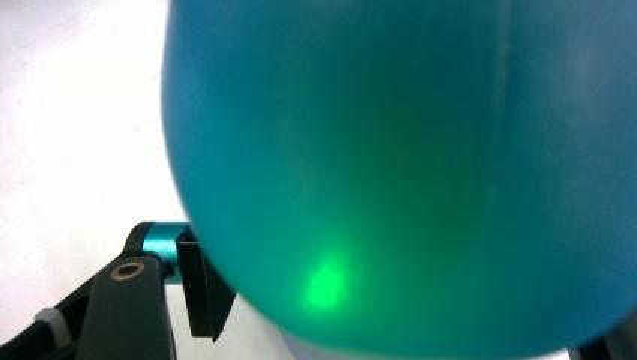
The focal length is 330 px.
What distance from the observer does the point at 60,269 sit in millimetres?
182

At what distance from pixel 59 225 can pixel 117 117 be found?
0.281 feet

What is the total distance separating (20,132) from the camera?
0.761ft

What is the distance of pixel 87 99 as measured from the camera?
248 mm

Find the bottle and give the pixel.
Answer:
(412, 150)

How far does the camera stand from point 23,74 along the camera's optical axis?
263 millimetres

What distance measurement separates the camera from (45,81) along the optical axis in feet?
0.850

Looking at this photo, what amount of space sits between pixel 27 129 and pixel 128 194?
0.339ft

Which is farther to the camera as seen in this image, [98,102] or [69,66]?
[69,66]

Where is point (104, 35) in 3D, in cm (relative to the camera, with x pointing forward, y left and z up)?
(28.9, 19.1, 12.9)

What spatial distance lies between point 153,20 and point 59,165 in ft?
0.533

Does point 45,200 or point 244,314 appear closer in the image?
point 244,314

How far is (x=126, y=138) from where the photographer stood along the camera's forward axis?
22.8cm

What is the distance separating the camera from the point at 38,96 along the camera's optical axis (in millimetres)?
251

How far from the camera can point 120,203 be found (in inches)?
8.00

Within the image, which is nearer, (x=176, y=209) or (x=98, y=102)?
(x=176, y=209)

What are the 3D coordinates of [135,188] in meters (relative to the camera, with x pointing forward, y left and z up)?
(0.208, 0.117, -0.006)

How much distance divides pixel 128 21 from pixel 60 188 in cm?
17.7
